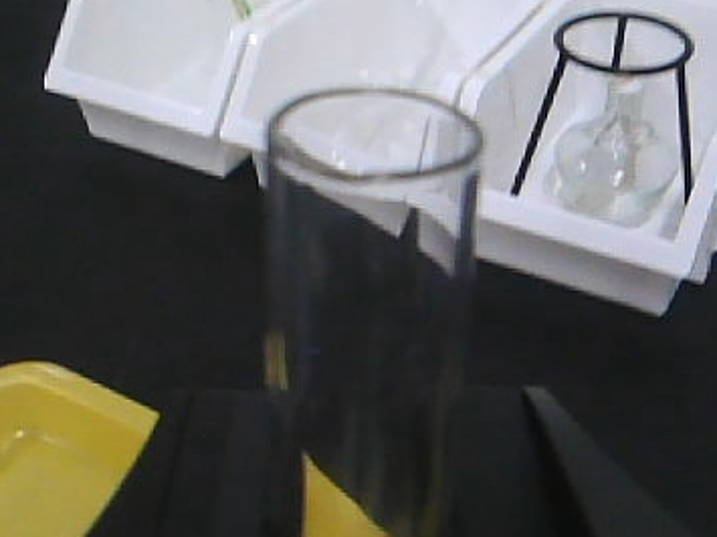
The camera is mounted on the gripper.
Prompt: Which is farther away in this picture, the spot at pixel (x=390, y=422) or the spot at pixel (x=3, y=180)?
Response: the spot at pixel (x=3, y=180)

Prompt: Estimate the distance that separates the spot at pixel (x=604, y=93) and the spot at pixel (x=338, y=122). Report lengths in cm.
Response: 55.0 cm

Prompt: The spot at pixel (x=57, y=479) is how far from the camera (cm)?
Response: 51.4 cm

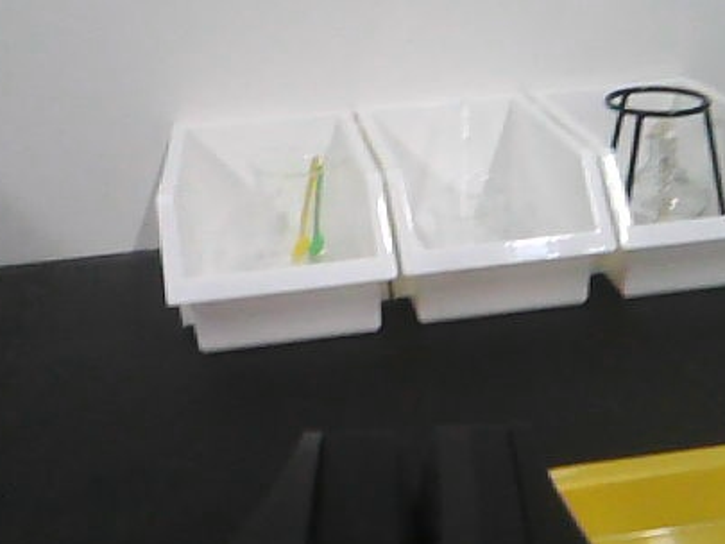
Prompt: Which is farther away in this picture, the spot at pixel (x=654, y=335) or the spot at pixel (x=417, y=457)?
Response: the spot at pixel (x=654, y=335)

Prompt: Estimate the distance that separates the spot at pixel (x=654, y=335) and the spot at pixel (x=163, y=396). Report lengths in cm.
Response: 33.9 cm

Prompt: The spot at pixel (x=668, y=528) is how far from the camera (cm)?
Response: 43.7 cm

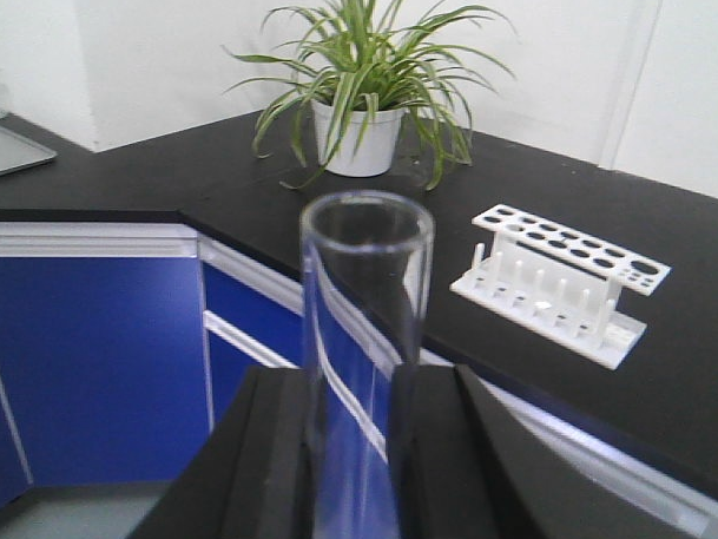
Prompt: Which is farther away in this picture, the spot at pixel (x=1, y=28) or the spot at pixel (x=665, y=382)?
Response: the spot at pixel (x=1, y=28)

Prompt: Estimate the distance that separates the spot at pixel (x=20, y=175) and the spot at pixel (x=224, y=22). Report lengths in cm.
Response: 50.8 cm

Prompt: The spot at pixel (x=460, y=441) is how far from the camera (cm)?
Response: 9.7 cm

